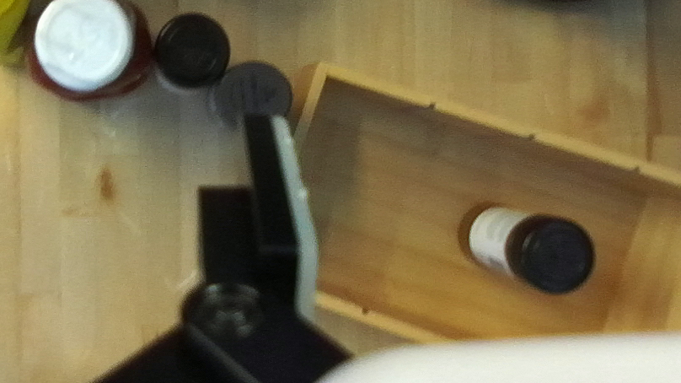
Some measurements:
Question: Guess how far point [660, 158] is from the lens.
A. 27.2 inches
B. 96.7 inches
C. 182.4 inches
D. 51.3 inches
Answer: A. 27.2 inches

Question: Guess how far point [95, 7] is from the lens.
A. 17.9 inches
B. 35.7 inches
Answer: A. 17.9 inches

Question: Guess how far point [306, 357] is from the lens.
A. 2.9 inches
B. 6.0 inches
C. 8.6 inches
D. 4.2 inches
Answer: D. 4.2 inches

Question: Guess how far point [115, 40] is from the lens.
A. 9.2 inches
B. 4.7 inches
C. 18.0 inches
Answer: C. 18.0 inches

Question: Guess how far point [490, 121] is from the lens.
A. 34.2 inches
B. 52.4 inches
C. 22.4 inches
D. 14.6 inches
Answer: C. 22.4 inches

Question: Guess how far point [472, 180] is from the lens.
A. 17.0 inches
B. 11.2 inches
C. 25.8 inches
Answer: C. 25.8 inches

